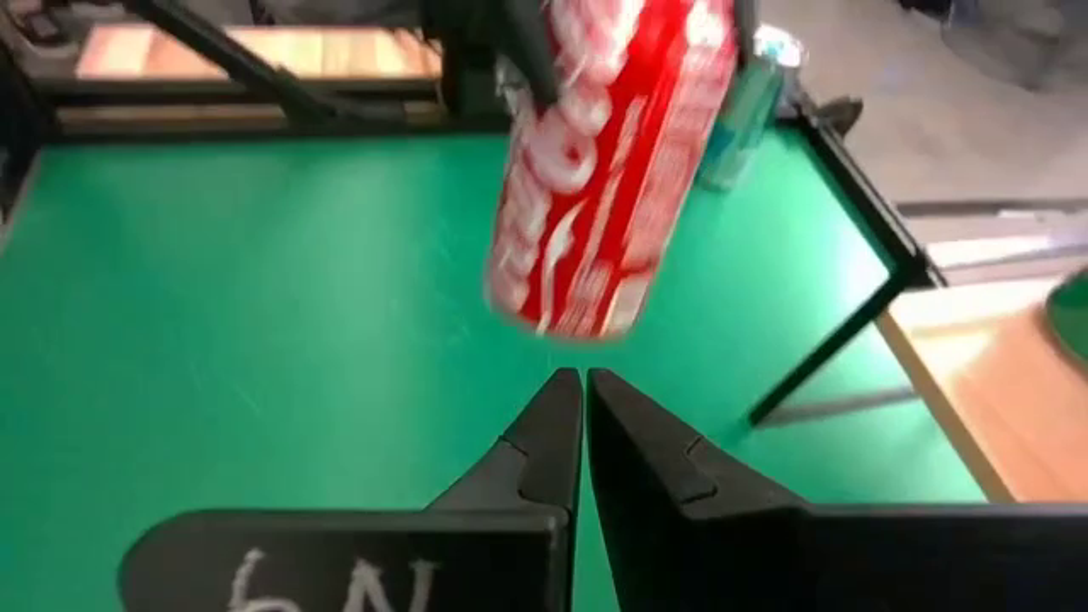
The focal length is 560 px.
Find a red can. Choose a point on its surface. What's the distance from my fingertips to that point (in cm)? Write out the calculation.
Where the fingertips would meet: pixel (594, 395), depth: about 10.9 cm
Red can: pixel (606, 153), depth: about 16.2 cm
Ahead = object depth - fingertip depth = 16.2 - 10.9 = 5.3 cm
Right of the fingertips: about 0.9 cm
Down from the fingertips: about -6.2 cm
Total distance = sqrt(ahead^2 + right^2 + down^2) = sqrt(5.3^2 + 0.9^2 + (-6.2)^2) = 8.2 cm
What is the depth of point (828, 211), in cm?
53.2
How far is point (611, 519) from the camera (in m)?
0.08
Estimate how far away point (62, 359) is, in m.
0.35
